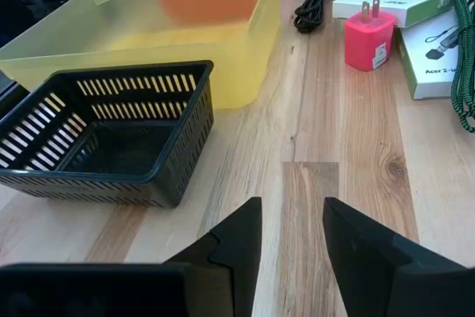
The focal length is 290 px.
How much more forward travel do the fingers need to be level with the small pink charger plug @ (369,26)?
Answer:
0.163 metres
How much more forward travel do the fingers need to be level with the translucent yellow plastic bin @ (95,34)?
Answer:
0.307 metres
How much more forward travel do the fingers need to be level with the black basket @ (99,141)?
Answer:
0.151 metres
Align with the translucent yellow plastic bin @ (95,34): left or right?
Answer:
left
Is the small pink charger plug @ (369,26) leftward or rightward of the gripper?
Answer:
right
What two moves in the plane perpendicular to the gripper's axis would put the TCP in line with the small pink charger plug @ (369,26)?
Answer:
right 0.073 metres and up 0.080 metres
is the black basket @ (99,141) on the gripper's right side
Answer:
no
